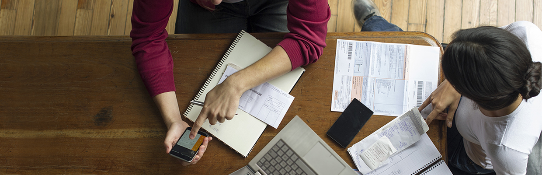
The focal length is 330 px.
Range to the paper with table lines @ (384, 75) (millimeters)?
I'd say 965 mm.
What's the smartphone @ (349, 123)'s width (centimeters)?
About 6.7 cm.
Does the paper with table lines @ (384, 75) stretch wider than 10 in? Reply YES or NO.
NO
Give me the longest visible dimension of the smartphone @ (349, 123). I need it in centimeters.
It measures roughly 13.0 cm.
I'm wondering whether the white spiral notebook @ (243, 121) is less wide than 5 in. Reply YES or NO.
NO
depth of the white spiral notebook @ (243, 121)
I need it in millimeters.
Roughly 955 mm from the viewpoint.
